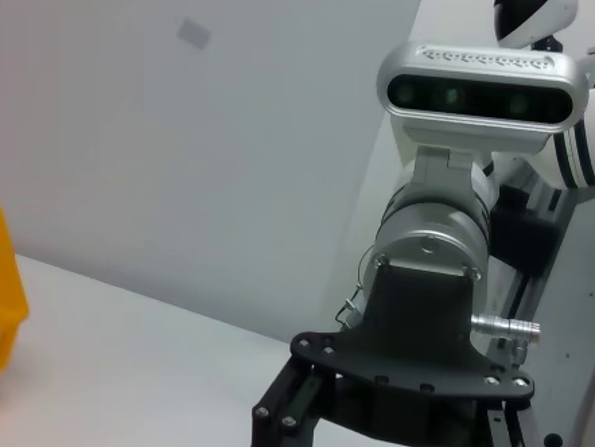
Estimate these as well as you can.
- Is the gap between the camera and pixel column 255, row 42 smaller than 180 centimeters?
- yes
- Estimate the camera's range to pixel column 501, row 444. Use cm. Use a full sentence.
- Along the camera's viewing axis, pixel column 501, row 444 is 31.0 centimeters out.
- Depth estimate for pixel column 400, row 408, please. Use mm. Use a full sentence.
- Pixel column 400, row 408 lies at roughly 330 millimeters from the camera.
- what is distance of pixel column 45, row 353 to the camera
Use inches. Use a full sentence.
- Along the camera's viewing axis, pixel column 45, row 353 is 24.1 inches out.
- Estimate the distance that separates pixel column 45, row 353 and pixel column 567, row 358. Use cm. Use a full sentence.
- Measured point to point, pixel column 45, row 353 and pixel column 567, row 358 are 171.4 centimeters apart.
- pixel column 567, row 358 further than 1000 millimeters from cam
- yes
